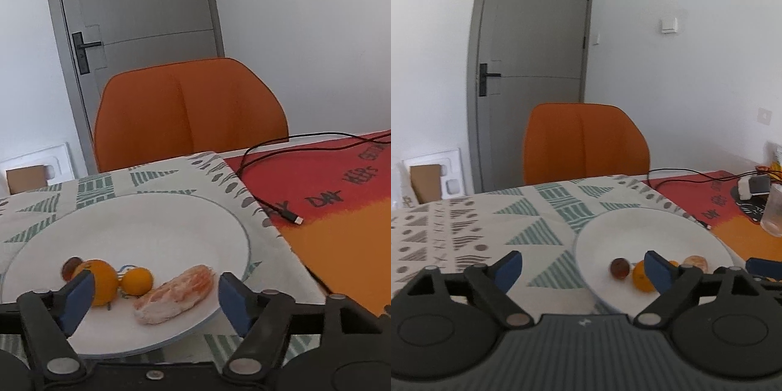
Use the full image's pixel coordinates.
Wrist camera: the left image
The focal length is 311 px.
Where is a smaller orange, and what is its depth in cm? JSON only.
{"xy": [137, 281], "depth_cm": 23.5}
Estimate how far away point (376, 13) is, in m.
0.50
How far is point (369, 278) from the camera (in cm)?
21.4
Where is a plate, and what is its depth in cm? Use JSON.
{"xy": [180, 214], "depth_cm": 30.5}
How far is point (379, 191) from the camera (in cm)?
32.5
